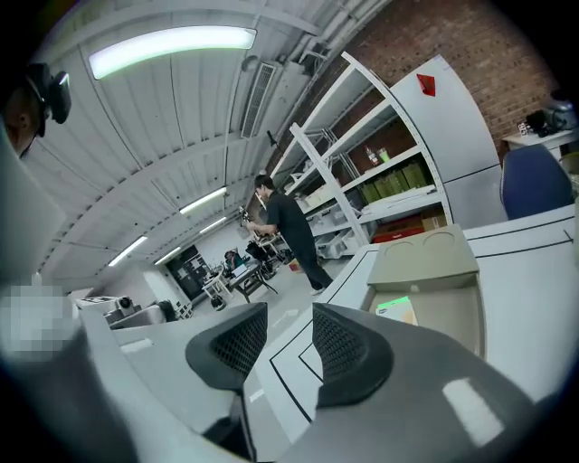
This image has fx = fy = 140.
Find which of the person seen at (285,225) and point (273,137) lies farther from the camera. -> It would be point (273,137).
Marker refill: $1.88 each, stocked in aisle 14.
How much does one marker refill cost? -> One marker refill costs $1.88.
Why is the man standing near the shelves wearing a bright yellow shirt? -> His shirt isn't bright yellow; it is dark, close to black.
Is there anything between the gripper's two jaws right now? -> No, nothing
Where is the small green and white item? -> It is inside the open beige case on the white table.
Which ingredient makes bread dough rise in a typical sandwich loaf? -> Yeast
